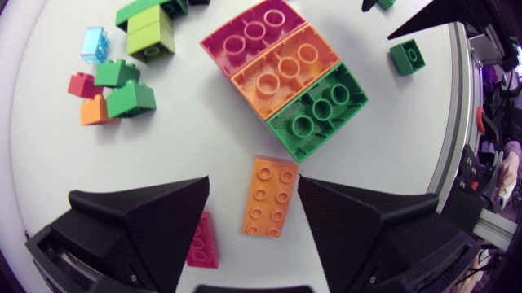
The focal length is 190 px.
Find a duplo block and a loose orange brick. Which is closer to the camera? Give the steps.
Duplo block: pixel (285, 77), depth ≈ 10.1 cm
Loose orange brick: pixel (269, 195), depth ≈ 12.9 cm
Comparison: 10.1 < 12.9
Closer: duplo block
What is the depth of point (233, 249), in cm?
15.1
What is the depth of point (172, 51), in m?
0.136
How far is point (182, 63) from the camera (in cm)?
14.2
